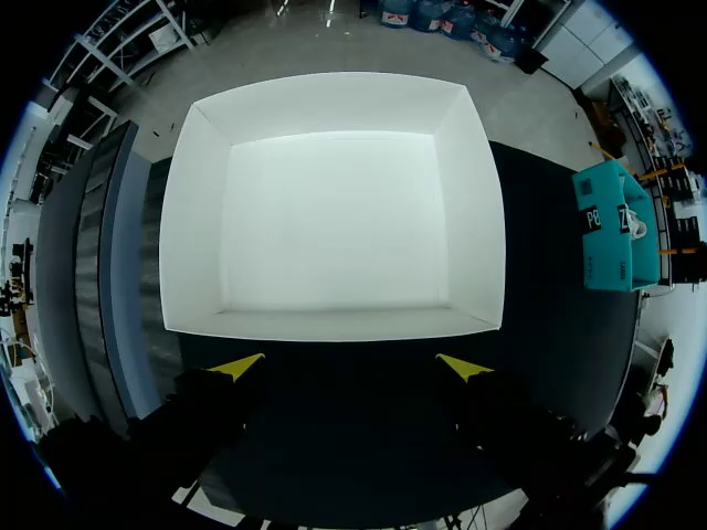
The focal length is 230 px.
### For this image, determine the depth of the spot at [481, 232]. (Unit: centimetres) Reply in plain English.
The distance between the lens and the spot at [481, 232] is 24.8 centimetres.

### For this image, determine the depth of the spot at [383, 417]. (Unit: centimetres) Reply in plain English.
The distance between the lens and the spot at [383, 417] is 34.5 centimetres.

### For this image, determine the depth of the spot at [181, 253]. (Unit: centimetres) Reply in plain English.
The distance between the lens and the spot at [181, 253] is 24.0 centimetres.

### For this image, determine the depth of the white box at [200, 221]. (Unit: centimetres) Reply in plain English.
The distance between the lens and the white box at [200, 221] is 28.2 centimetres.

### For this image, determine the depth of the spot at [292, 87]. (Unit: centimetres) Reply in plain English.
The distance between the lens and the spot at [292, 87] is 23.1 centimetres.

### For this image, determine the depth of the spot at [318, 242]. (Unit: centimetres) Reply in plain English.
The distance between the lens and the spot at [318, 242] is 34.5 centimetres.

